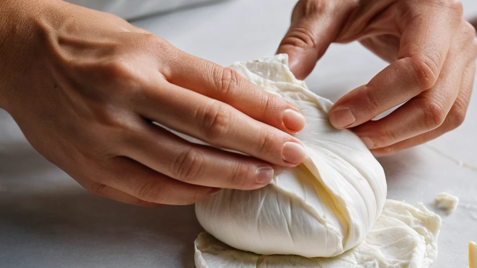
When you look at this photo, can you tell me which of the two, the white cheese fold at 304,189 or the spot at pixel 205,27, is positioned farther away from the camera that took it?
spot at pixel 205,27
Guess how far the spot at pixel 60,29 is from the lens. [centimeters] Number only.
51.1
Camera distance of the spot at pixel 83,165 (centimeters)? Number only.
51.0
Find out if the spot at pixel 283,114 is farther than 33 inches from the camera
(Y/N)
N
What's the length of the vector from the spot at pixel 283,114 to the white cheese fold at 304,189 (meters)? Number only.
0.040
